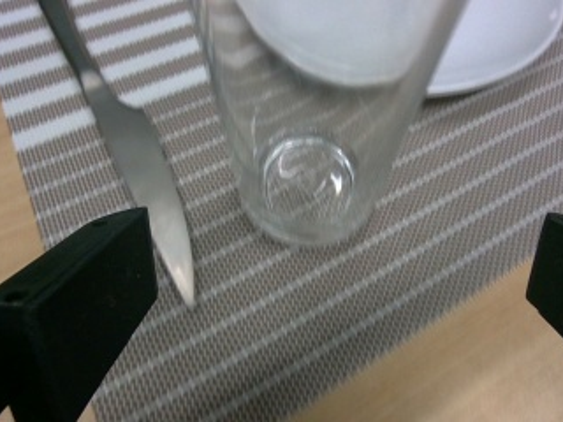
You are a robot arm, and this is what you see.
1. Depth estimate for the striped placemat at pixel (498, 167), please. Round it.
~17 cm
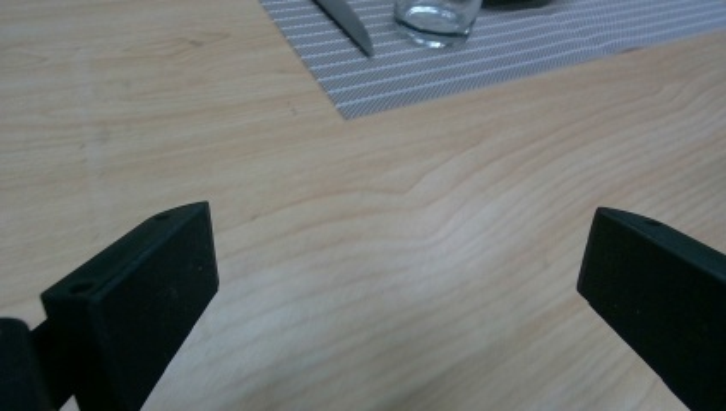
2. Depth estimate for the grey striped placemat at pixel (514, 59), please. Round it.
~26 cm
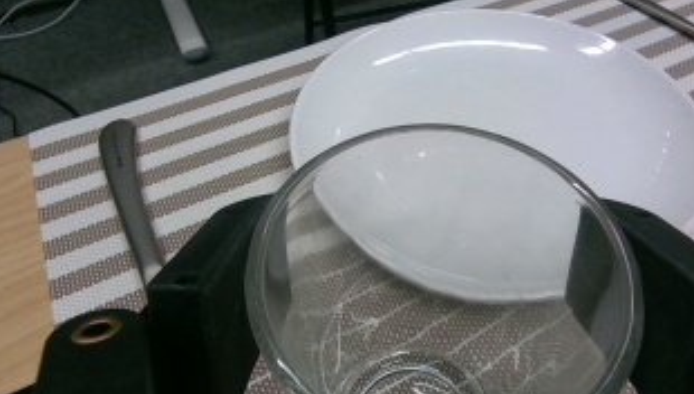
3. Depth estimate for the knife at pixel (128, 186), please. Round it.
~24 cm
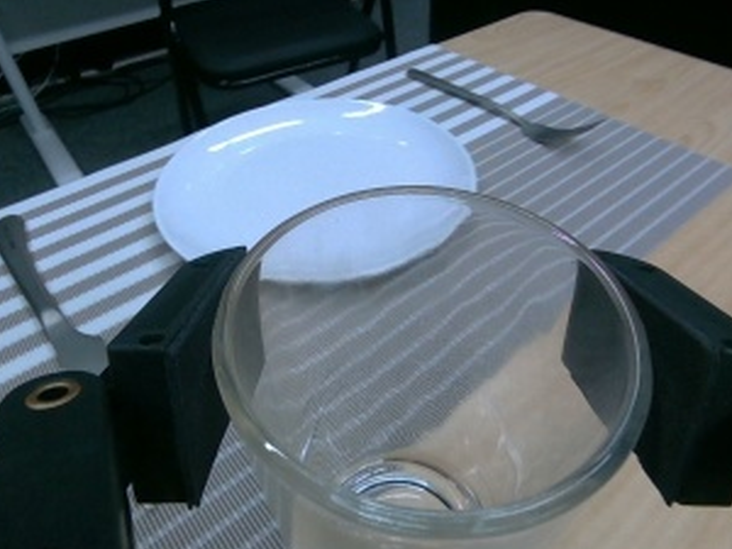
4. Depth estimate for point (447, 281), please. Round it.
~12 cm
